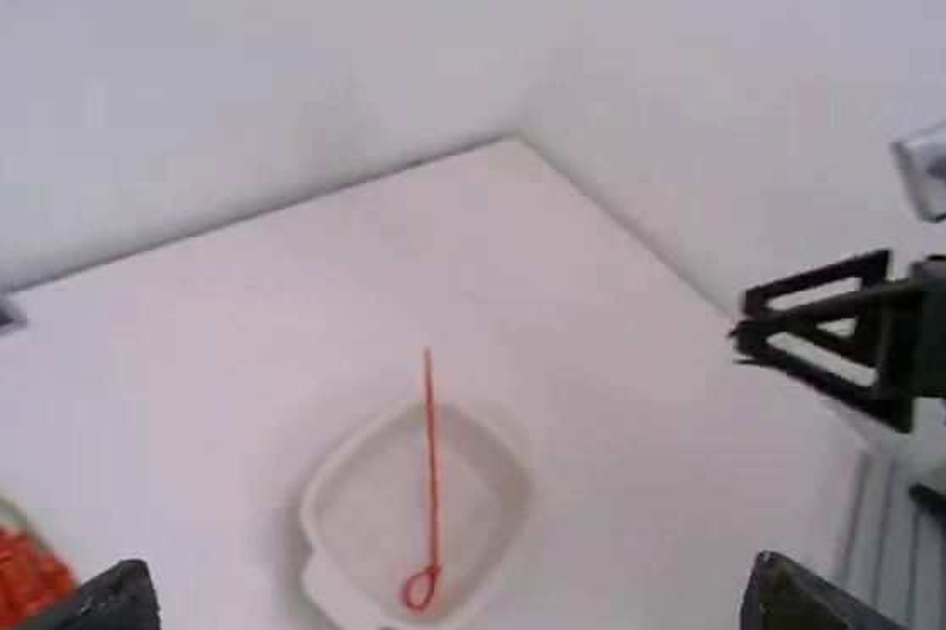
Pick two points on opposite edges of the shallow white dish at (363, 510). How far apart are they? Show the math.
Real size ≈ 14.7 cm
Edge pixels: (339, 448), (487, 597)
Size in pixels = √((487 - 339)² + (597 - 448)²) = 210 px
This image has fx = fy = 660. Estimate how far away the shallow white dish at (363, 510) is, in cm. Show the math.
Distance = focal length × real size / size in pixels = 660 × 14.7 / 210 = 46.2 cm
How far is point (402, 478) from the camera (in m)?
0.531
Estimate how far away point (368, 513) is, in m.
0.497
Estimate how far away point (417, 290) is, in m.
0.693
